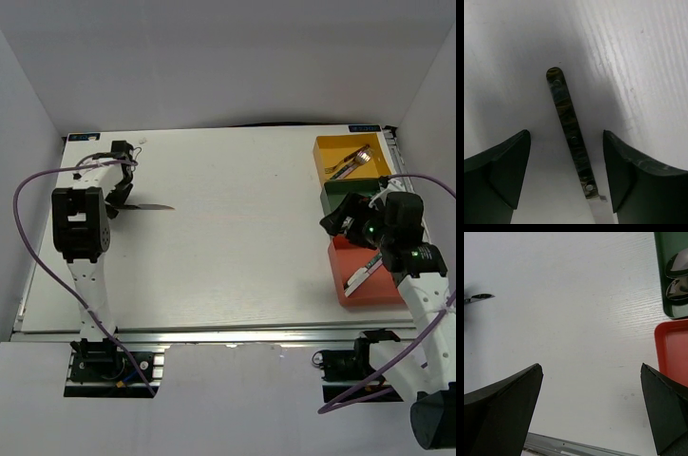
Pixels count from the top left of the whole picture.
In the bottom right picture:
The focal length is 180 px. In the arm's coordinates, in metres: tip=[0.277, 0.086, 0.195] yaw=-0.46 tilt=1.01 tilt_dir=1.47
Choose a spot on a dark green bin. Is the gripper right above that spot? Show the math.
Dark green bin: at (662, 278)
Spot straight below the gripper: (648, 360)
Error right in the image ≈ 0.030 m
Error up in the image ≈ 0.123 m
Image right, in the arm's axes = (cos(yaw), sin(yaw)) = (cos(-0.46), sin(-0.46)) = (0.896, -0.444)
Image up, in the arm's axes = (-sin(yaw), cos(yaw)) = (0.444, 0.896)
Move = error right * image right + error up * image up = 0.030 * (0.896, -0.444) + 0.123 * (0.444, 0.896) = (0.081, 0.097) m
New position = tip + move = (0.277, 0.086) + (0.081, 0.097) = (0.358, 0.183) m
Length of the move = sqrt(0.081^2 + 0.097^2) = 0.126 m
Lined up (within 0.02 m)? 0.126 >= 0.02, so no
